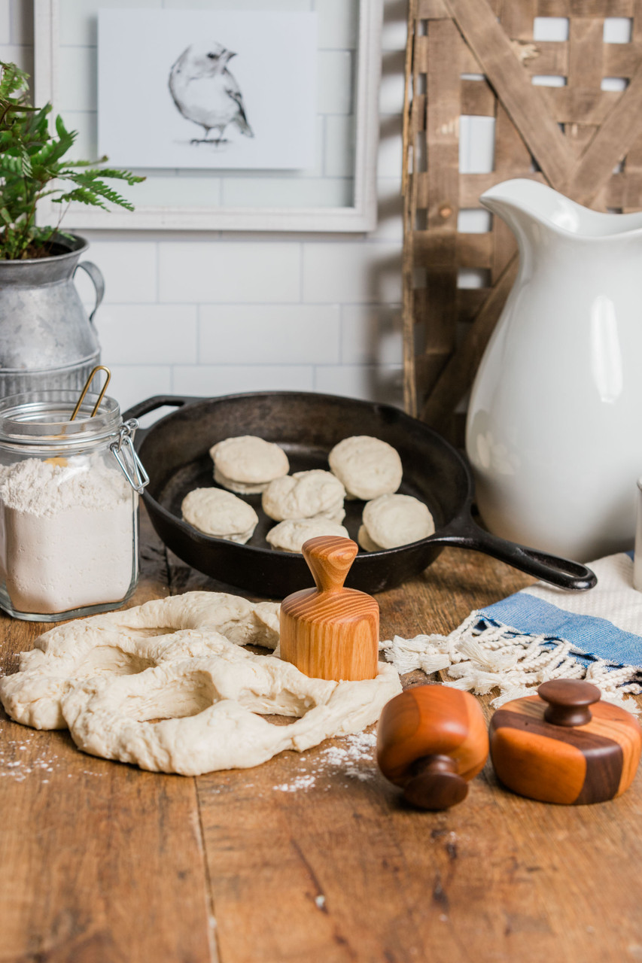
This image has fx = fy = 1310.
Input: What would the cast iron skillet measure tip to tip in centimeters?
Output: around 43.9 cm
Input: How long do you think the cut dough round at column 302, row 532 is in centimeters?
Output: 6.3 cm, roughly.
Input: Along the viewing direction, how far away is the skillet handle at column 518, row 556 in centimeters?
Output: I'd say 102.2 cm.
